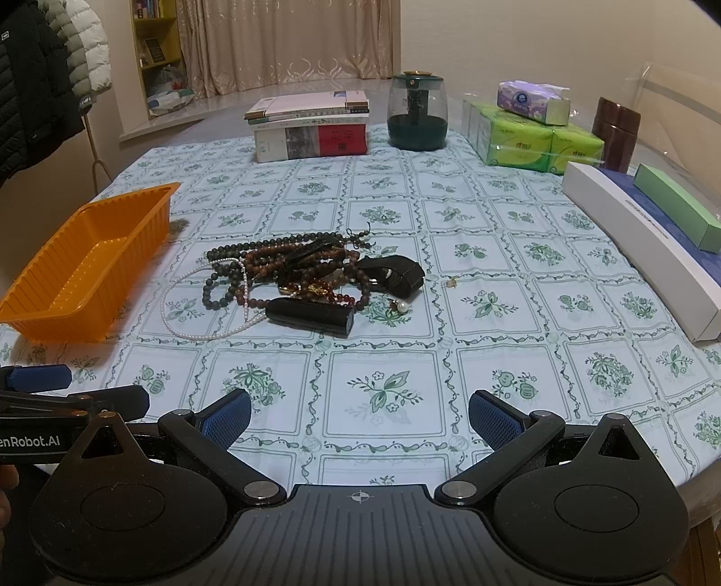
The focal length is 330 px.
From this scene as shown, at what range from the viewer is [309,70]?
174.3 cm

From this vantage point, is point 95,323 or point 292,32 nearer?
point 95,323

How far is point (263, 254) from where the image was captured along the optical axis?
1.160ft

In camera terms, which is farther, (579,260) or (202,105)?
(202,105)

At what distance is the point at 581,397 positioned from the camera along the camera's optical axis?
22.2 centimetres

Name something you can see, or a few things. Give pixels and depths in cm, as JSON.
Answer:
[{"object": "empty orange tray", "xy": [84, 265], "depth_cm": 38.4}, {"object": "black cylinder", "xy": [311, 315], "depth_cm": 28.3}]

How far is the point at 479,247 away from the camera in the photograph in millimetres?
368

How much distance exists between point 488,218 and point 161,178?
653 millimetres

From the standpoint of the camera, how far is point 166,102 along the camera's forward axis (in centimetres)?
145.9

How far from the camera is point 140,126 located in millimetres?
1368

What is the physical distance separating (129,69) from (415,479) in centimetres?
218.2

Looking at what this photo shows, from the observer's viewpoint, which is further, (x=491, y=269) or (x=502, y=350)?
(x=491, y=269)

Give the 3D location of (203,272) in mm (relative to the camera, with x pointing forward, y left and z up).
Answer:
(355, 180, 44)

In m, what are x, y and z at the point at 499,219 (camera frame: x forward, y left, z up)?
(0.412, -0.186, 0.123)

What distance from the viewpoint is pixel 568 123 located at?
0.545m

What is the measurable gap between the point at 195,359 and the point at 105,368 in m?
0.107

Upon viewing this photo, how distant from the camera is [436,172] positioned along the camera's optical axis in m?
0.516

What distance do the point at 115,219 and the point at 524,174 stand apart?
0.687 meters
